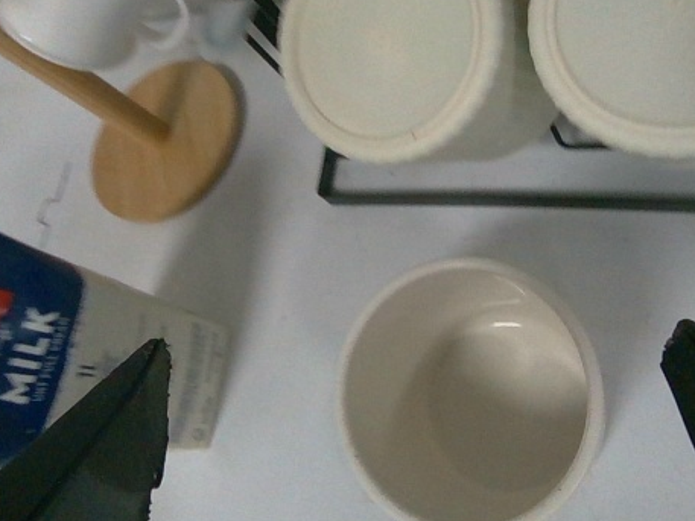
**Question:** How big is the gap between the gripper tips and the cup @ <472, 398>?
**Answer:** The cup @ <472, 398> sits 19.8 centimetres from the gripper's fingertips.

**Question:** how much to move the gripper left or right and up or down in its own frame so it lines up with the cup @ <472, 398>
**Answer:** The sideways and vertical offset from the gripper's axis to the cup @ <472, 398> is 5.1 centimetres right and 14.7 centimetres down.

